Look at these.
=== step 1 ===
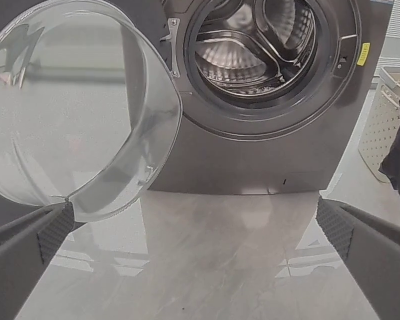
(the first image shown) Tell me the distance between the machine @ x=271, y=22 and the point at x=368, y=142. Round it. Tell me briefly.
My estimate is 58 cm.

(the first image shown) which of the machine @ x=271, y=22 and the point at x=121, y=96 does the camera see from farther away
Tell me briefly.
The machine @ x=271, y=22 lies farther out.

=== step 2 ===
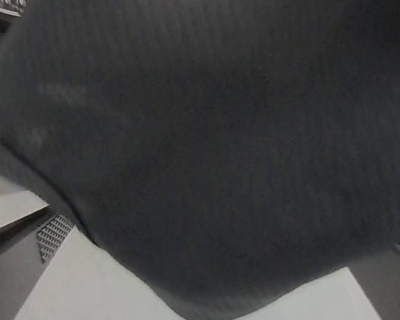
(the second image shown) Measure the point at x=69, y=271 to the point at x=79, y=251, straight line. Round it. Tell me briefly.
Estimated: 4 cm.

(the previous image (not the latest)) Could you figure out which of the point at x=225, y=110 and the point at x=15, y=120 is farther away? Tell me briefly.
The point at x=225, y=110 is deeper.

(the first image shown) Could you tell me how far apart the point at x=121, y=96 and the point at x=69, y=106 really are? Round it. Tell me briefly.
approx 10 cm

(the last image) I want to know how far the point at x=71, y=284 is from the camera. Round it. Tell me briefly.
It's about 41 cm away.

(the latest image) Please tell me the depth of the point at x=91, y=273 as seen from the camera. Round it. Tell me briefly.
It's about 44 cm away.

